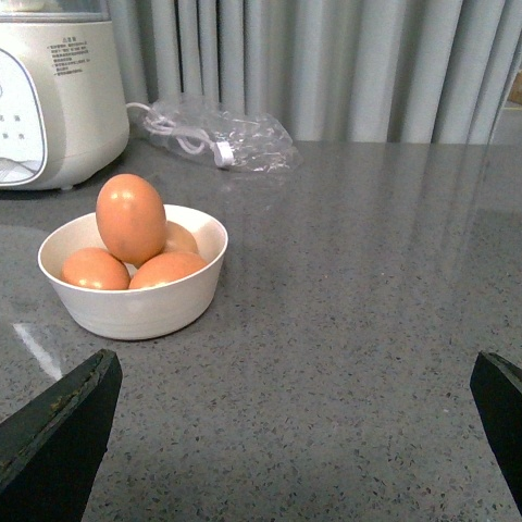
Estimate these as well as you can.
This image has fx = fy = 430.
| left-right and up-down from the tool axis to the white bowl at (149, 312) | Left 6.7cm / down 7.5cm |
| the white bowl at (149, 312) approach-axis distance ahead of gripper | 12.3cm |
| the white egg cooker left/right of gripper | Left |
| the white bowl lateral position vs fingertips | Left 6.7cm |
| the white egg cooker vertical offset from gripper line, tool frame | Up 1.0cm |
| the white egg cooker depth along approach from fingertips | 33.6cm |
